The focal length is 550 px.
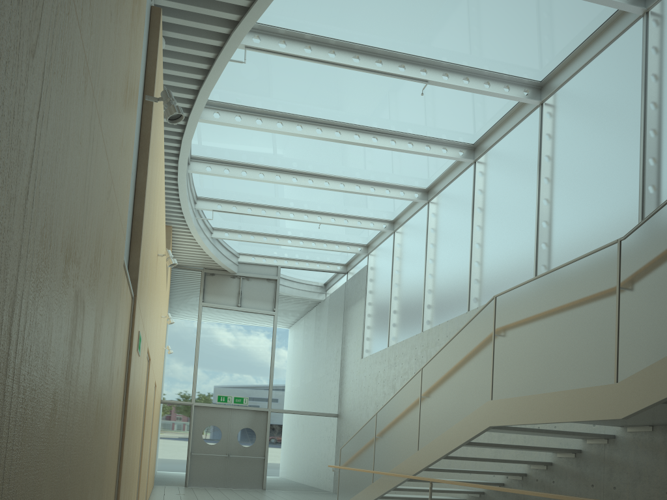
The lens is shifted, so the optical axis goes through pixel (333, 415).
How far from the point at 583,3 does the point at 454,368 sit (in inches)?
165

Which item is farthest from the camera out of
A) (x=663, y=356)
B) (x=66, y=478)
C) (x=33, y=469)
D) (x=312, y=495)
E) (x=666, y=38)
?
(x=312, y=495)

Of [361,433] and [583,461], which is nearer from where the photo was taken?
[583,461]

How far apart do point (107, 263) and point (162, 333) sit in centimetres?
883

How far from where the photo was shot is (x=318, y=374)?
15241 mm

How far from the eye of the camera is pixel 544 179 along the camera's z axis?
23.8 feet

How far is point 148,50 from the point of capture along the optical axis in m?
3.85

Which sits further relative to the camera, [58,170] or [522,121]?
[522,121]

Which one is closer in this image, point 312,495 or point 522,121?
point 522,121

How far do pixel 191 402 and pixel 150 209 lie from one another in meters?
10.1

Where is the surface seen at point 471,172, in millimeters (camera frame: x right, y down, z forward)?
(2284, -4037, 9175)

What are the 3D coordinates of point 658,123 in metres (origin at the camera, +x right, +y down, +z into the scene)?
(3.26, -2.93, 5.55)

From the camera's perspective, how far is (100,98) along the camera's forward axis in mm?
1703

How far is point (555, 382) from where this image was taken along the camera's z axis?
436 cm

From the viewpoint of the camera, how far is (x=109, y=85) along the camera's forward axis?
1.85 m

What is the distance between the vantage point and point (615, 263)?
385cm

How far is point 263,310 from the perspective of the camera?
588 inches

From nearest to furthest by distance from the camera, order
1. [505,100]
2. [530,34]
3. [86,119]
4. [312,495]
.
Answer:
[86,119]
[530,34]
[505,100]
[312,495]

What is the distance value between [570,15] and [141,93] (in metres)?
5.16

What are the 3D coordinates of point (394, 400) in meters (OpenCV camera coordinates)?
(0.82, -0.20, 7.48)

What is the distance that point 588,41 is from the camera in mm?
6547

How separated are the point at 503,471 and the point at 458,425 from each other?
2216 millimetres

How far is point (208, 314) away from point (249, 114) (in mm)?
6968
